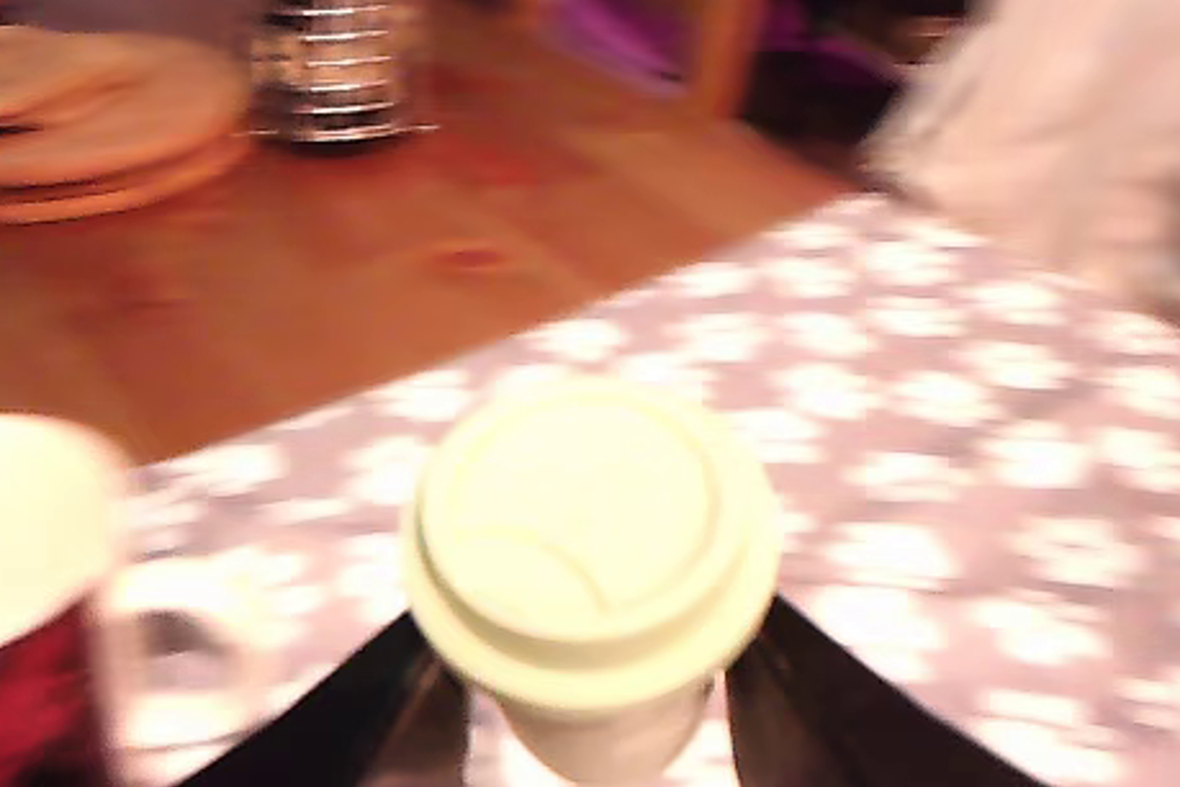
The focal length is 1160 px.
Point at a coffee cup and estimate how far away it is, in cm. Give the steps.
Position in the image: (592, 543)
Edge pixels: (427, 464), (734, 656)
Size in pixels = √((734 - 427)² + (656 - 464)²) = 362 px
Physical size ≈ 3.3 cm
Depth = focal length × physical size / size in pixels = 1160 × 3.3 / 362 = 10.6 cm
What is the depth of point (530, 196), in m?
0.56
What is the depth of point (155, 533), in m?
0.35
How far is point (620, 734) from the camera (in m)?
0.11
